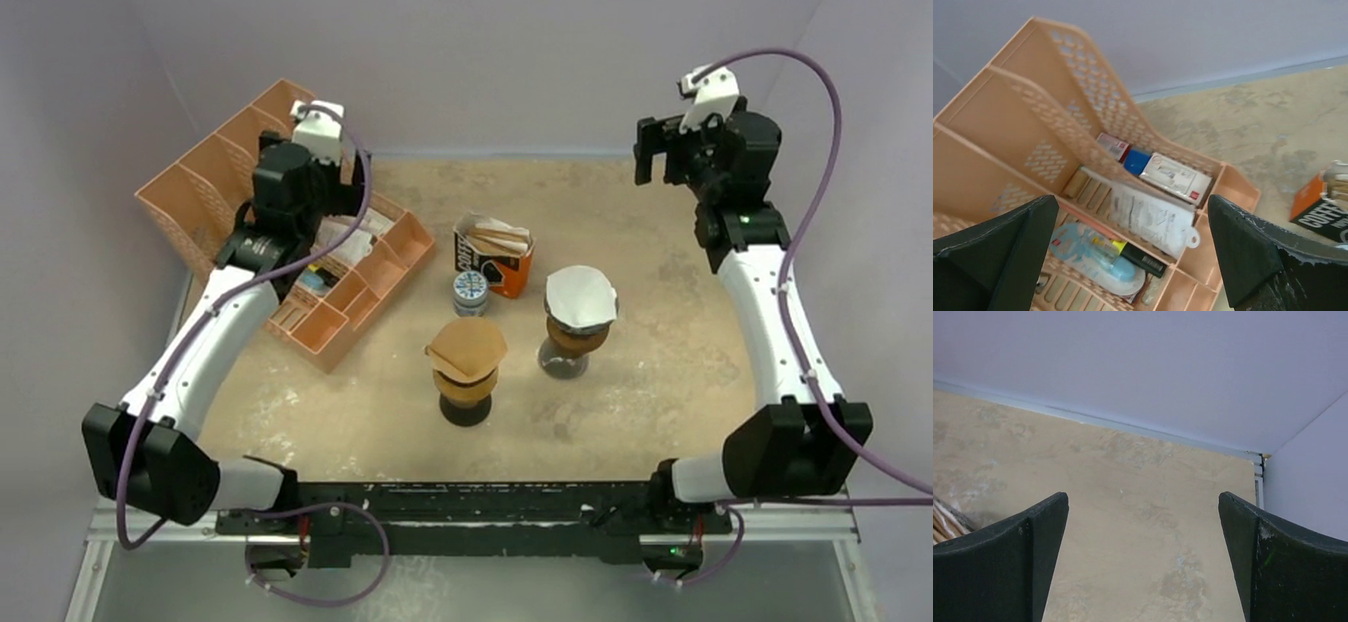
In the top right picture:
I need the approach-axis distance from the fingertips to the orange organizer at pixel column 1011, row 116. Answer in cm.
approx. 17.6 cm

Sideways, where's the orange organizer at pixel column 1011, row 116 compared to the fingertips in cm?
left by 16.1 cm

